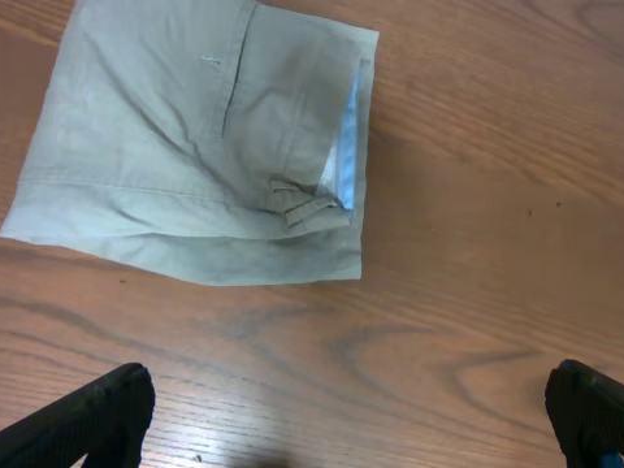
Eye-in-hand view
What depth would a depth sensor at the camera report for the soft khaki-olive cotton shorts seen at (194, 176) in cm? Use a full sentence. As far as I can tell, the soft khaki-olive cotton shorts are 35.2 cm from the camera.
how far left-right is the soft khaki-olive cotton shorts relative to the hand
Answer in cm. Use a full sentence. Relative to the jaws, the side-to-side position of the soft khaki-olive cotton shorts is 13.1 cm to the left.
